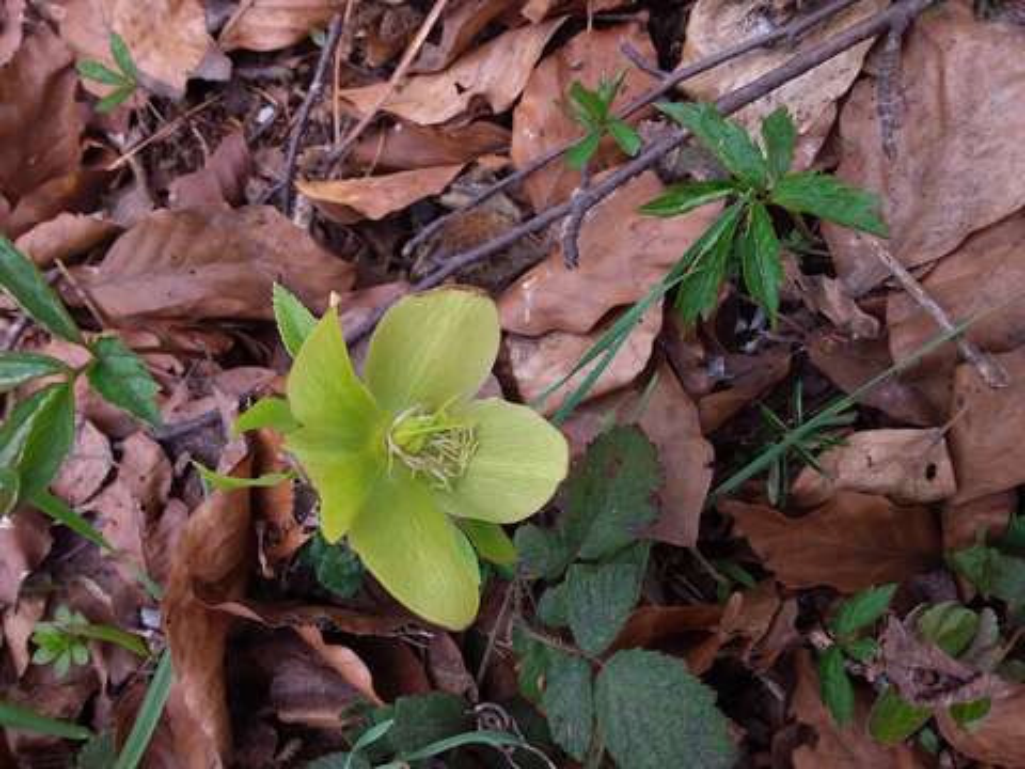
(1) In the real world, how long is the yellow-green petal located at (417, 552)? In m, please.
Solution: 0.028 meters
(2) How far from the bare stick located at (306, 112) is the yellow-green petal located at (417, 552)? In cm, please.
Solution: 15.6 centimeters
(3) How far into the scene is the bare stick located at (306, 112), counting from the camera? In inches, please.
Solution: 16.0 inches
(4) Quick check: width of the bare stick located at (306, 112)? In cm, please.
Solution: 0.3 centimeters
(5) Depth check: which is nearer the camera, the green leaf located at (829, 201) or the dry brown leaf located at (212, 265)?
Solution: the green leaf
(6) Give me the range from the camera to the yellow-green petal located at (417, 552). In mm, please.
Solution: 286 millimeters
